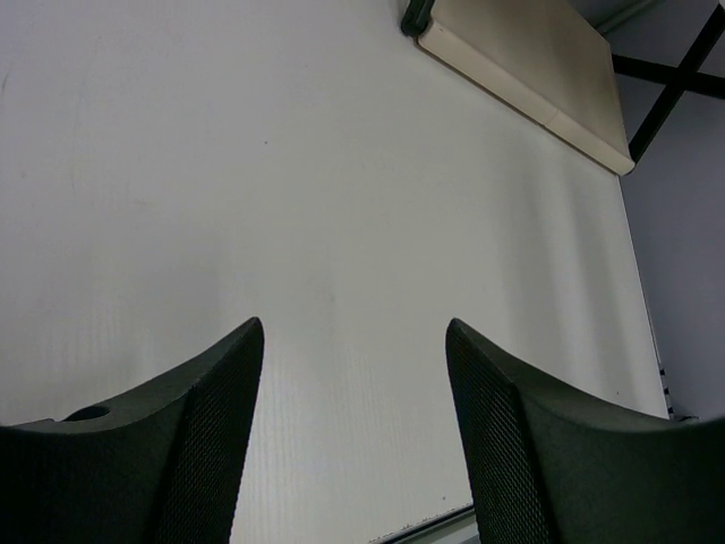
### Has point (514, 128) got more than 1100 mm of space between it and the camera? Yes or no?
No

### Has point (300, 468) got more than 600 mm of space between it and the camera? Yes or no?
No

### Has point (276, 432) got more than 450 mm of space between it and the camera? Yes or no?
No

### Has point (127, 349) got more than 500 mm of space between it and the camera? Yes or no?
No

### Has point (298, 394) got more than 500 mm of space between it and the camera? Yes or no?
No

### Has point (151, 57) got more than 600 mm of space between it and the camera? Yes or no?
No

